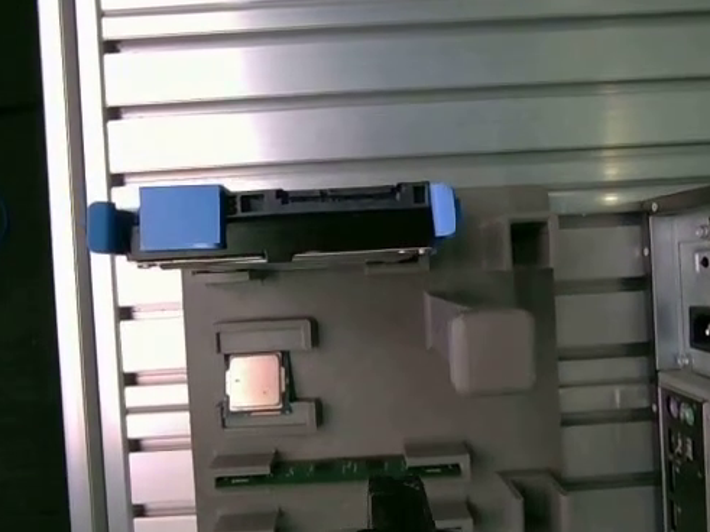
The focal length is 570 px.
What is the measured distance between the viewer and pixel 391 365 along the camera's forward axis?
1.096 feet

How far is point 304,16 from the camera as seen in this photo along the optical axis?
0.341 m

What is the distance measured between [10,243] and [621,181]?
3.814ft

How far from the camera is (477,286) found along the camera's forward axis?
0.335 meters

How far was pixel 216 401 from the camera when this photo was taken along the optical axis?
1.091 ft

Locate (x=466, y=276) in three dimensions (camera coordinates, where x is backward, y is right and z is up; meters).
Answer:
(-0.335, 0.065, -0.006)

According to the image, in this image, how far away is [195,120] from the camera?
341 millimetres

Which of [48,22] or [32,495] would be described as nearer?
[48,22]

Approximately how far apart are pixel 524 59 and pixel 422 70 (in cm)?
6.1

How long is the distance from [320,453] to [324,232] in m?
0.192

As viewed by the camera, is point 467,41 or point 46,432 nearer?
point 467,41

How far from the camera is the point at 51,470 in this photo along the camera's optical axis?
113.6 centimetres

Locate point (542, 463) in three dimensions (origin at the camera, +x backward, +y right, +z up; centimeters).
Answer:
(-33.5, 11.1, -11.7)

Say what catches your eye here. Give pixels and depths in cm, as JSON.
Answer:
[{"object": "holder", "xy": [379, 383], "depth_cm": 33.4}, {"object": "narrow memory stick", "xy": [334, 469], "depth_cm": 32.2}, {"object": "chip", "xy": [255, 383], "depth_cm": 32.5}, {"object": "disk", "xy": [284, 217], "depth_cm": 18.6}]

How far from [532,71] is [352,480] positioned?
10.28 inches

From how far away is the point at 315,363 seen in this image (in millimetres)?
334

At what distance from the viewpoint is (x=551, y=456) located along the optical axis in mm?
335

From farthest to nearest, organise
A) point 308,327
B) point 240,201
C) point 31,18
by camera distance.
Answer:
1. point 31,18
2. point 308,327
3. point 240,201
